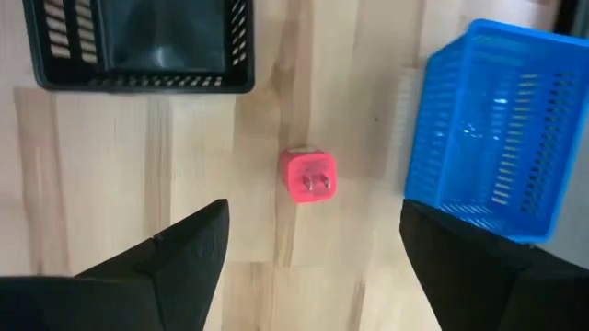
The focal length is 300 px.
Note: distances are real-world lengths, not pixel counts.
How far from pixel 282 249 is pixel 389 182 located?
11.2 cm

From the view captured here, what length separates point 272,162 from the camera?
0.800 feet

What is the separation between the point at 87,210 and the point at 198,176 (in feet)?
0.277

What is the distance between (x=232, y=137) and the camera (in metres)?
0.234

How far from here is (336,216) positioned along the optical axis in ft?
0.864

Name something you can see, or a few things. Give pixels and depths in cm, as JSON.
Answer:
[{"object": "tiny pink cube", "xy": [308, 175], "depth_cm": 20.8}]

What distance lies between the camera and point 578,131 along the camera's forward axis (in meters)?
0.226

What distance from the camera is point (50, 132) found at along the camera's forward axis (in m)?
0.209

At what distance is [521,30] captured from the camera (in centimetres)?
20.2

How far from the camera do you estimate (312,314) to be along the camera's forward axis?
0.275 metres

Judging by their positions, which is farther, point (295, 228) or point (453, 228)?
point (295, 228)

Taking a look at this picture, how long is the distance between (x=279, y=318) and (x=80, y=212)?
18.5 centimetres

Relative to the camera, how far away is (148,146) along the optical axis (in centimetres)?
22.3

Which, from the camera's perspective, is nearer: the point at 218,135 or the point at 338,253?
the point at 218,135

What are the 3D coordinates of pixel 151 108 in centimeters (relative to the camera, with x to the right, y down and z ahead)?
(-10.4, -4.1, 21.9)

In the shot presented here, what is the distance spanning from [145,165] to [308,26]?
0.535 feet

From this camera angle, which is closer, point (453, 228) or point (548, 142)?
point (453, 228)

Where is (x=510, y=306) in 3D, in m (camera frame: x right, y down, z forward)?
(0.047, 0.031, 0.064)
